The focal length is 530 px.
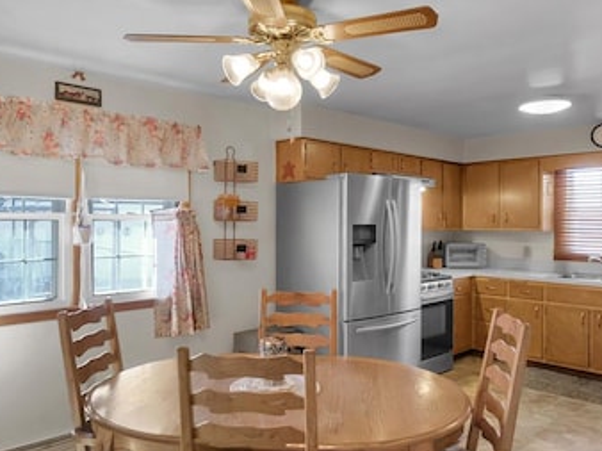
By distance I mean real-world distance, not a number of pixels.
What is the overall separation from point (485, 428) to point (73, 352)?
5.32 feet

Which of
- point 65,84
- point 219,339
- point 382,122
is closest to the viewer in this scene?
point 65,84

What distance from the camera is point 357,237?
4.01m

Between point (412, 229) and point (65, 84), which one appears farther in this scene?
point (412, 229)

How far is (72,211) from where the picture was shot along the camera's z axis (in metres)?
3.26

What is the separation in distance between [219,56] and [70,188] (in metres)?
1.24

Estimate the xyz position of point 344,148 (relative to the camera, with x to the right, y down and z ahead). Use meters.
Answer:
(0.37, -0.65, 4.51)

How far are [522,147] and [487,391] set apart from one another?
4083 mm

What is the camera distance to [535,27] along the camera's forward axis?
2.60 m

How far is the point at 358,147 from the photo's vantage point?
4.65 m

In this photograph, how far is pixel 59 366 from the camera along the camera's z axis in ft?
10.5

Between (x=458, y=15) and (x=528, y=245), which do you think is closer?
(x=458, y=15)

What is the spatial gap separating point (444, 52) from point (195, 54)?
1.38 metres

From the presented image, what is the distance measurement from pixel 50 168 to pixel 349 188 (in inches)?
79.4

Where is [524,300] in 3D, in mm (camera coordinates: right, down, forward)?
(2136, 722, 5096)

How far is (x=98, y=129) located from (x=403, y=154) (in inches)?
115

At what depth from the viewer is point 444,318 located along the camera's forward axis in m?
4.93

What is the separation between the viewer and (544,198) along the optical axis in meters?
5.36

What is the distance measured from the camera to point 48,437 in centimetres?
313

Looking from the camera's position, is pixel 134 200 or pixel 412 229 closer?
pixel 134 200

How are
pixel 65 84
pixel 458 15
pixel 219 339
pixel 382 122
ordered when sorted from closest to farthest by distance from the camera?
pixel 458 15, pixel 65 84, pixel 219 339, pixel 382 122

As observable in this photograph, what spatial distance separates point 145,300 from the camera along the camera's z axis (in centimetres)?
359

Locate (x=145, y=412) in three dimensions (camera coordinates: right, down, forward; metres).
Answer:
(-0.53, 0.64, 1.76)
